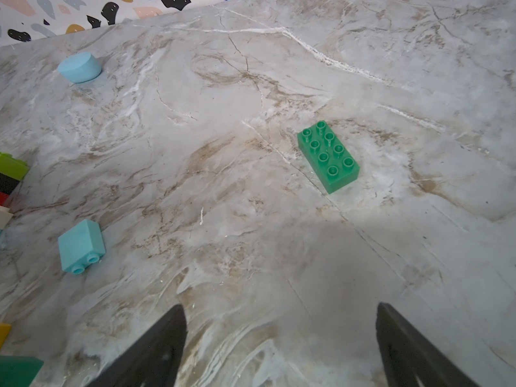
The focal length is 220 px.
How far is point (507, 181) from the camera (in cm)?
18.4
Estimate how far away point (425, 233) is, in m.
0.179
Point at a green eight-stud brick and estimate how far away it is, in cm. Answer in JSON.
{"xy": [335, 165], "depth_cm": 19.2}
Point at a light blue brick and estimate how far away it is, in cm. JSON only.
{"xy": [81, 242], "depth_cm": 21.4}
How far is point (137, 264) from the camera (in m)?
0.210
